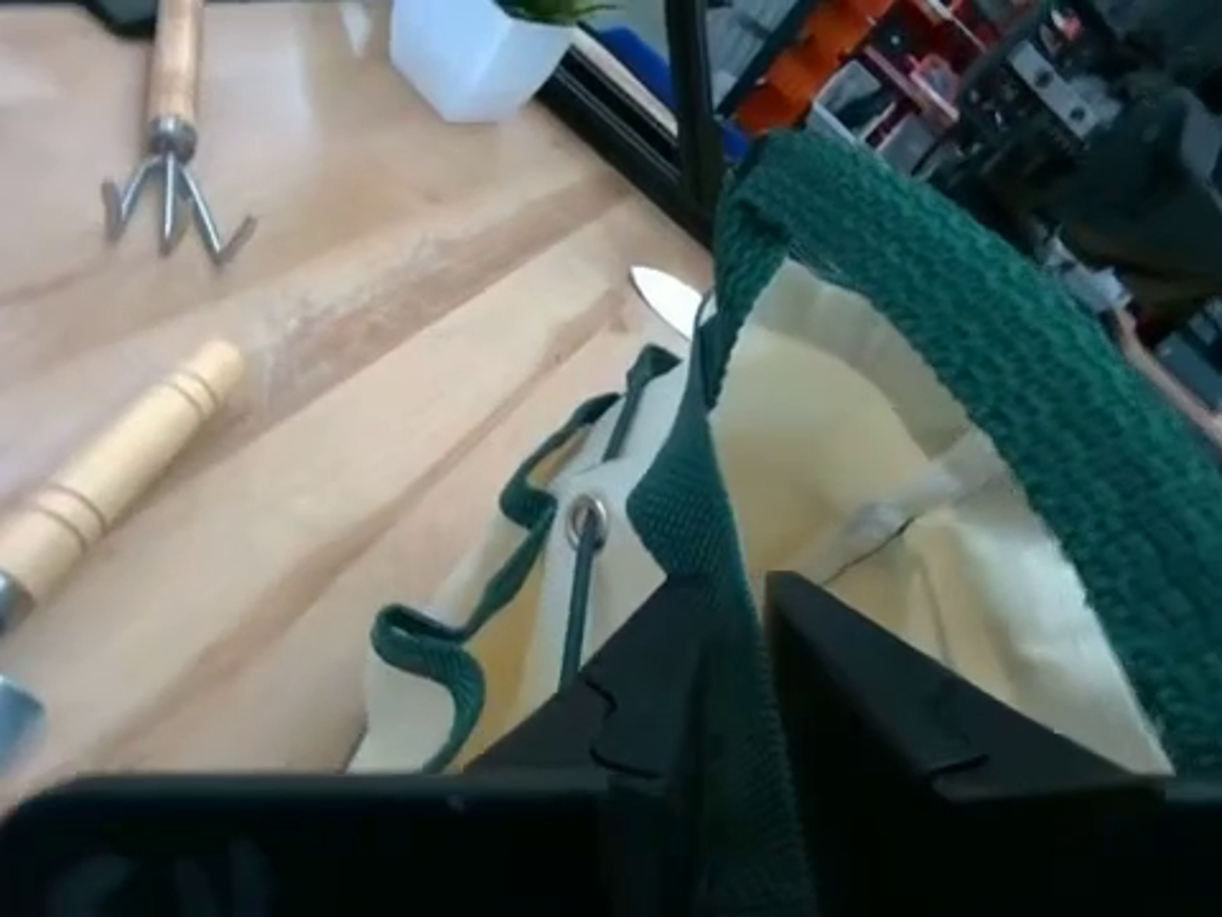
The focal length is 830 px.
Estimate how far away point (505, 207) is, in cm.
41.9
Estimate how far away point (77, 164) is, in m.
0.270
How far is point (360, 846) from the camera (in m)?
0.036
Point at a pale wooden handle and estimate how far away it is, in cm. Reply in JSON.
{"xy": [31, 548], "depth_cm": 17.9}
